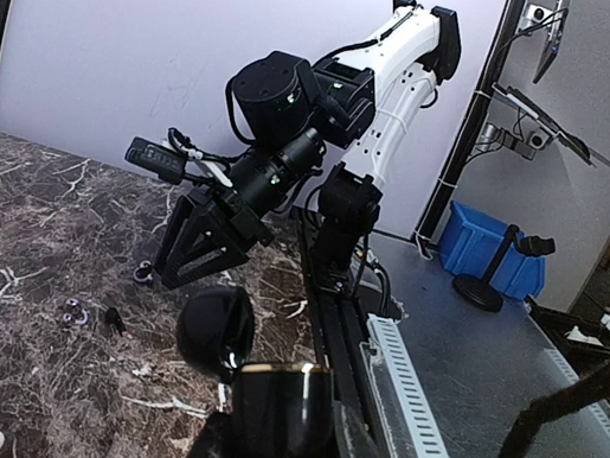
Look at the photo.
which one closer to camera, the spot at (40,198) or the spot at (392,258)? The spot at (40,198).
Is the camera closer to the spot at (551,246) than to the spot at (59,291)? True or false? False.
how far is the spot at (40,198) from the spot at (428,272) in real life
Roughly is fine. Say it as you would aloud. Sixty-eight centimetres.
